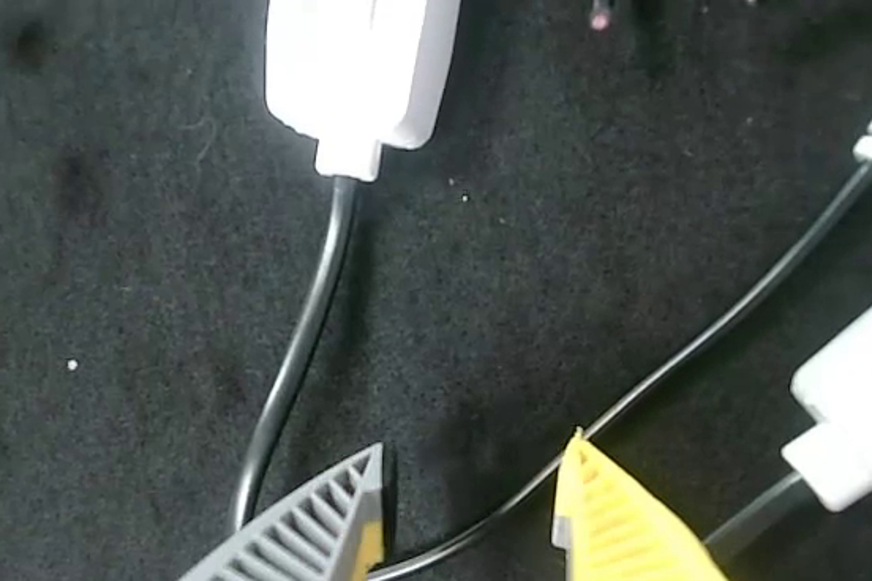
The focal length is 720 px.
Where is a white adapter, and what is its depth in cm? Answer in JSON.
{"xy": [357, 57], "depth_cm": 12.5}
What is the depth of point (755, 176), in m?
0.122
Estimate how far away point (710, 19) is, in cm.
12.4
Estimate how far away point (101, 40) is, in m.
0.164
